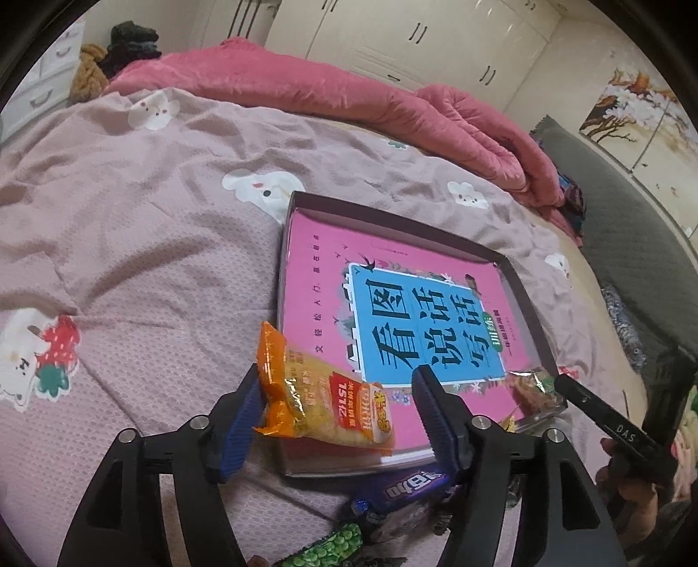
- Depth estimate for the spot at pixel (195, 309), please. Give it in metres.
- The depth is 0.165 metres.
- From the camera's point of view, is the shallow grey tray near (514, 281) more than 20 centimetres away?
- Yes
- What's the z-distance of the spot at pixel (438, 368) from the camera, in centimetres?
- 21.0 centimetres from the camera.
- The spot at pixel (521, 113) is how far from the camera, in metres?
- Around 1.734 metres.
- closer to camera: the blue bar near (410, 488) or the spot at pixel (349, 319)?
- It looks like the blue bar near (410, 488) is nearer.
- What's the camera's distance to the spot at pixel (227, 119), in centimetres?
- 27.7 centimetres or so.
